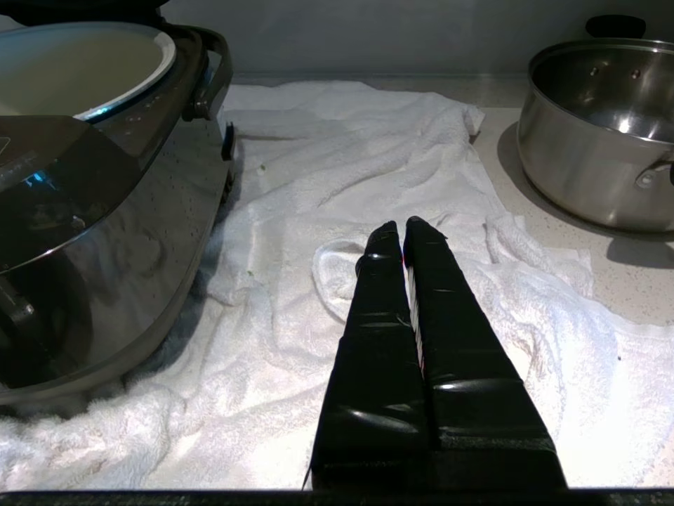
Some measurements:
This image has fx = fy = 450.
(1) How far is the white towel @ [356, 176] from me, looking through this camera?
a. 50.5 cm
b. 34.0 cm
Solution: a. 50.5 cm
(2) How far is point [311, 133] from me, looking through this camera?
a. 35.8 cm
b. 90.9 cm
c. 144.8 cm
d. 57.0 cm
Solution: d. 57.0 cm
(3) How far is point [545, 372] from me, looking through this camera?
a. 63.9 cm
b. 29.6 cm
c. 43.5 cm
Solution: b. 29.6 cm
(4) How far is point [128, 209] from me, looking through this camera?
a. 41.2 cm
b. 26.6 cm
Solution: b. 26.6 cm
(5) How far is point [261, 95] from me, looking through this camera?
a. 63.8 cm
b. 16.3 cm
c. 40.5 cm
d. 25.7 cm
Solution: a. 63.8 cm
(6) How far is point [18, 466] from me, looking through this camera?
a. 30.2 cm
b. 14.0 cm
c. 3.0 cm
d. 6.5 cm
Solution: a. 30.2 cm
